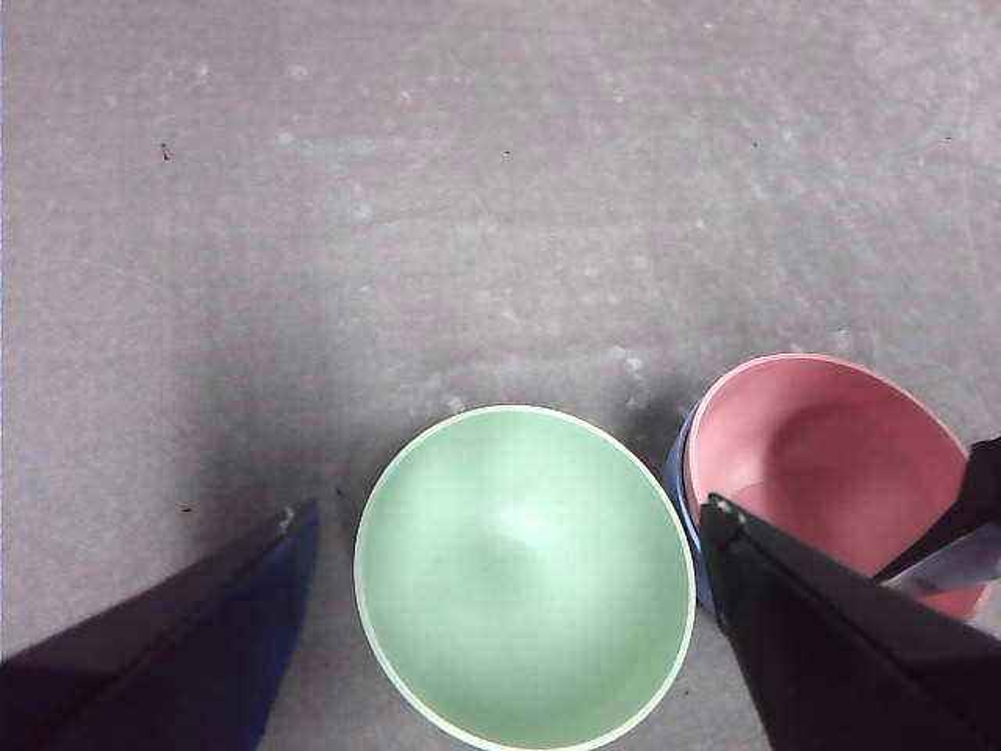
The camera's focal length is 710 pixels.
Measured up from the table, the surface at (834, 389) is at 72 mm.
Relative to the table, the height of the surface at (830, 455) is 37 mm.
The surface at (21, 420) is 0 mm above the table.
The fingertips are 242 mm off the table.
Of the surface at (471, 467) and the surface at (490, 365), the surface at (471, 467) is higher.
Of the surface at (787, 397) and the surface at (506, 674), the surface at (506, 674) is lower.
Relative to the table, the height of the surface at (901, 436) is 73 mm.
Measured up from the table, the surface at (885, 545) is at 44 mm.
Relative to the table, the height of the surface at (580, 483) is 42 mm.
